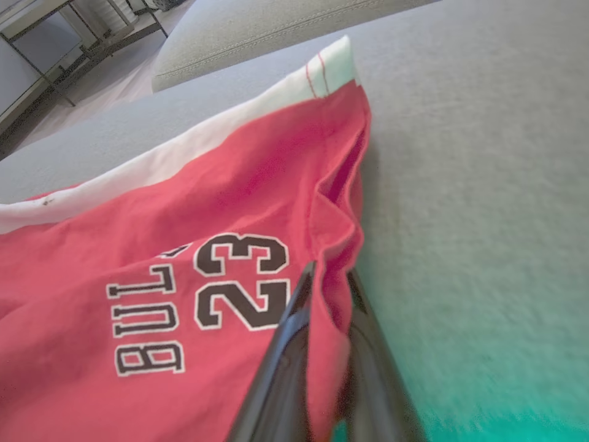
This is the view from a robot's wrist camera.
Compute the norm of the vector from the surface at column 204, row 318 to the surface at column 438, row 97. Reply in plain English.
Straight-line distance, the surface at column 204, row 318 to the surface at column 438, row 97: 14cm.
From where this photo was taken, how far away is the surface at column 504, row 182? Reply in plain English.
In this image, the depth of the surface at column 504, row 182 is roughly 10cm.
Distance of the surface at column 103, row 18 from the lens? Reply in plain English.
From the viewpoint of this photo, the surface at column 103, row 18 is 272cm away.
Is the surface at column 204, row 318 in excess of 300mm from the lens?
No.
